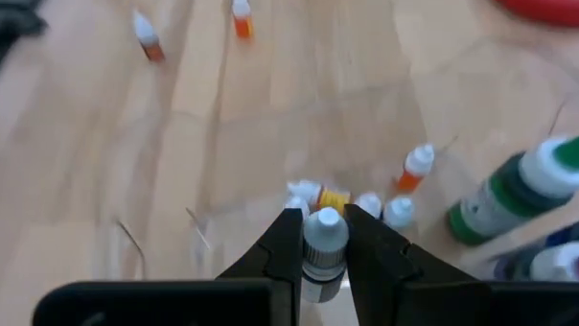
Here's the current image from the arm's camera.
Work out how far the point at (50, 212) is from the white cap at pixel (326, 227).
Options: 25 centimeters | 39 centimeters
25 centimeters
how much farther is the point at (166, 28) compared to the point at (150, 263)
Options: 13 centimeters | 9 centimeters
13 centimeters
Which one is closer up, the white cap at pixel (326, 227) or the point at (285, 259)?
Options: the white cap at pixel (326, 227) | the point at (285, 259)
the point at (285, 259)
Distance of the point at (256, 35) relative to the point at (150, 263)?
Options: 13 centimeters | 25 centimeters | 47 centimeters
25 centimeters
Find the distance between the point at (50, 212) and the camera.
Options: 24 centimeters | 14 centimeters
24 centimeters
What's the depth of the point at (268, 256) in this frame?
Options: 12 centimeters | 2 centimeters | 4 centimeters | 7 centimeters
7 centimeters
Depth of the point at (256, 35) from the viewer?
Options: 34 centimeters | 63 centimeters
34 centimeters
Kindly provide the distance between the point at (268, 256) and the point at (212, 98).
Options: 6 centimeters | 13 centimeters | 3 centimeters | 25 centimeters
25 centimeters
